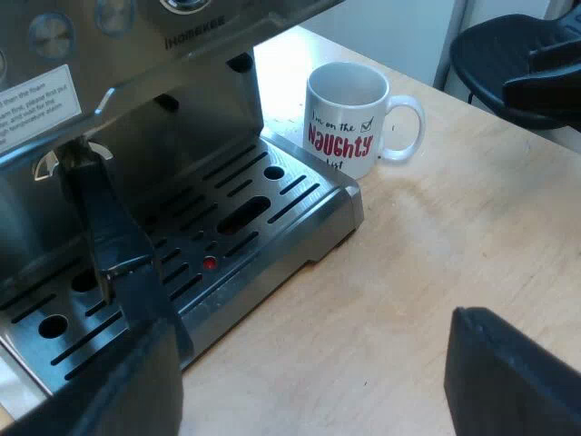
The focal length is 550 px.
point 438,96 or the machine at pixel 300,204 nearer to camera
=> The machine at pixel 300,204
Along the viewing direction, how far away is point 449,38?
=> 146.4 centimeters
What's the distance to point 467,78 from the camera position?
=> 108.1 centimeters
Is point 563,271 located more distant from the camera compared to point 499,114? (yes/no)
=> No
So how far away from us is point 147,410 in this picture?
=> 9.9 centimeters
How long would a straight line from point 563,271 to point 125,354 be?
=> 49.3 centimeters
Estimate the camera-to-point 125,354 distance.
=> 9.7 centimeters
